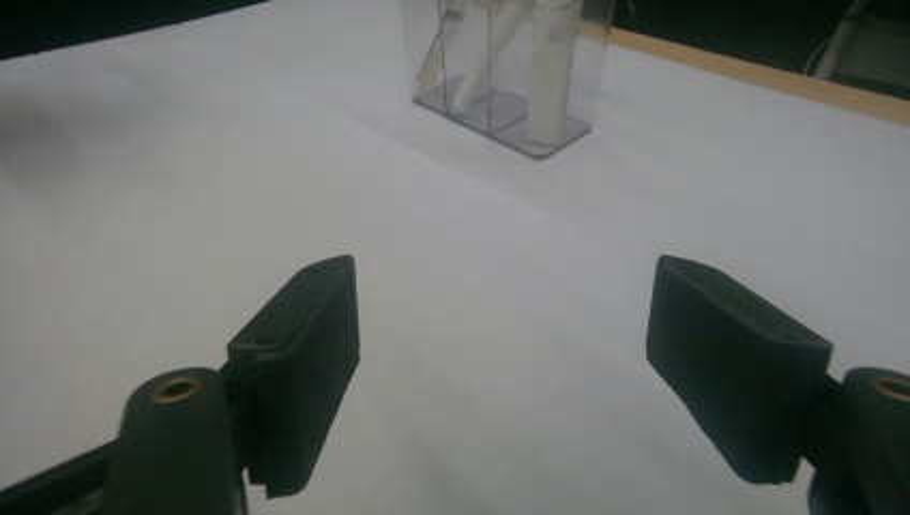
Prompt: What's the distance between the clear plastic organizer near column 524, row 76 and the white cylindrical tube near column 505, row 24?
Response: The distance of the clear plastic organizer near column 524, row 76 from the white cylindrical tube near column 505, row 24 is about 2.8 cm.

